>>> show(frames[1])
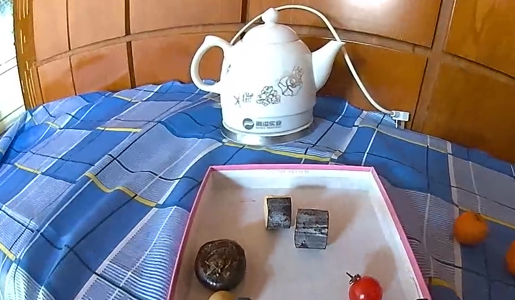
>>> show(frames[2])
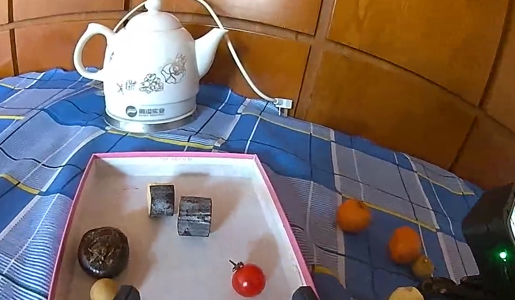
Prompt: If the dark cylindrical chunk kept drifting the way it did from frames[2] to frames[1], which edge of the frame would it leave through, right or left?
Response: right

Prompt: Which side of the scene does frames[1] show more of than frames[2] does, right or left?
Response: left

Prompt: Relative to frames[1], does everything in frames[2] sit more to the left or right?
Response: left

